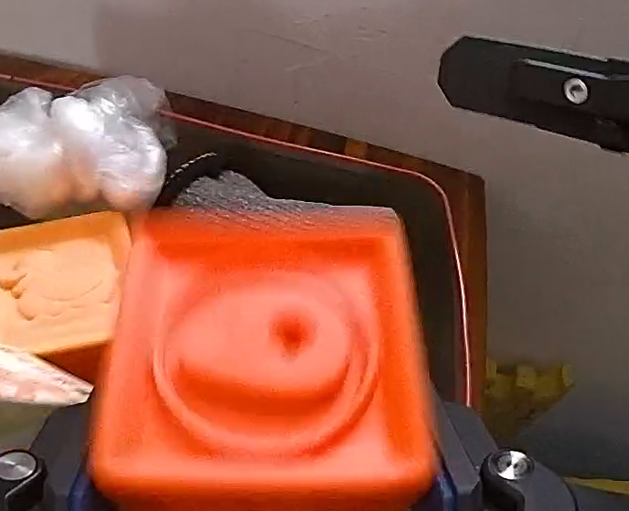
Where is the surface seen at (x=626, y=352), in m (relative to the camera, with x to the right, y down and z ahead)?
(0.266, 0.086, 0.422)

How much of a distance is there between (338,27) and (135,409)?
258mm

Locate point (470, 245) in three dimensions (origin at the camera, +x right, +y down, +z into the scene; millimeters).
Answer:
(84, -4, 294)

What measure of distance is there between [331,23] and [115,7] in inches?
5.26

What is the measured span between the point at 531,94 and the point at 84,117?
0.469ft

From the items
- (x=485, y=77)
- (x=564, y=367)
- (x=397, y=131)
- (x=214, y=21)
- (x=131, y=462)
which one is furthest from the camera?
(x=564, y=367)

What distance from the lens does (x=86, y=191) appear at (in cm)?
18.1

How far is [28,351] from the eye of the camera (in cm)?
14.6

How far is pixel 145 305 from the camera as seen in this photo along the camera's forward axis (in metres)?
0.087

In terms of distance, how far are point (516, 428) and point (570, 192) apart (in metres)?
0.272

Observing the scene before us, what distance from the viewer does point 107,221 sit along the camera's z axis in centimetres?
18.5

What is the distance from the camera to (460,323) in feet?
0.597

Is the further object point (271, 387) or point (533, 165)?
point (533, 165)

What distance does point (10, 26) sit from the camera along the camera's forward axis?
32.2 centimetres

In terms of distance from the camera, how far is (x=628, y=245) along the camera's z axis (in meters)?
0.347

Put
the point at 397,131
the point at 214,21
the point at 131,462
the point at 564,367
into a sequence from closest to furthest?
the point at 131,462 → the point at 214,21 → the point at 397,131 → the point at 564,367

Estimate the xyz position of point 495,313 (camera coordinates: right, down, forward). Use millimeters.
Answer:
(141, 46, 420)

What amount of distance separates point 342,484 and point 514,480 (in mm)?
28

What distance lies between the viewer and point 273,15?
0.949 feet

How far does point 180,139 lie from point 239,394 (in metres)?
0.169

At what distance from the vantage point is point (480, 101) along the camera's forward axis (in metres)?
0.128

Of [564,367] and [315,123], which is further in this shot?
[564,367]
